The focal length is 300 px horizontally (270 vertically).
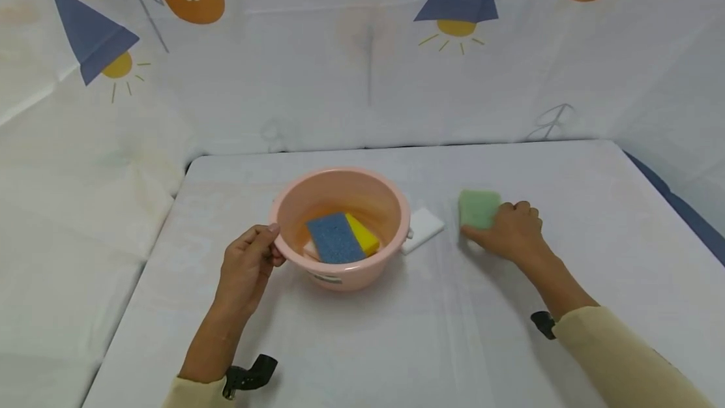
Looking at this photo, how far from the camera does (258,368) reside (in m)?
0.36

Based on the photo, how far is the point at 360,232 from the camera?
1.637 feet

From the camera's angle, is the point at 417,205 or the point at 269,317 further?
the point at 417,205

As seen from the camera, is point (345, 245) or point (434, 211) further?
point (434, 211)

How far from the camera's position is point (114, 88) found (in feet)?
1.53

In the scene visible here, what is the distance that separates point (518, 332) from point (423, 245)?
0.20m

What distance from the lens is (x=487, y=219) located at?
53.3 centimetres

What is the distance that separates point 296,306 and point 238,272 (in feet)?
0.55

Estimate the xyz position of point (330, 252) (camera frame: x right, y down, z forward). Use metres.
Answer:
(-0.049, 0.083, 0.458)

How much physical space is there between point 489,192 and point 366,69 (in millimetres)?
350

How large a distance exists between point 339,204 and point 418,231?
0.518 ft

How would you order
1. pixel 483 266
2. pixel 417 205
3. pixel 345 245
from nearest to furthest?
pixel 345 245
pixel 483 266
pixel 417 205

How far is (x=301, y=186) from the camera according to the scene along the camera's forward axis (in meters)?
0.50

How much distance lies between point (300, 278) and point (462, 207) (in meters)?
0.33

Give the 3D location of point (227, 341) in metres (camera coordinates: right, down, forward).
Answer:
(-0.159, 0.181, 0.342)

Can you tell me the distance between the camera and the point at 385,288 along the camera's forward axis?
0.51 metres

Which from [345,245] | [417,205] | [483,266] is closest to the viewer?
[345,245]

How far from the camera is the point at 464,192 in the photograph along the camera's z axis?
0.60 meters

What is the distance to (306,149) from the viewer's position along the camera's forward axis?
0.73 metres

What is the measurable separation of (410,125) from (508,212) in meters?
0.31

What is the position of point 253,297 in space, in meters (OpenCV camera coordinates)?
(-0.141, 0.135, 0.376)

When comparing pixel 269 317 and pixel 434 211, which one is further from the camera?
pixel 434 211

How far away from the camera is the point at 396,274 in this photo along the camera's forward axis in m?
0.52
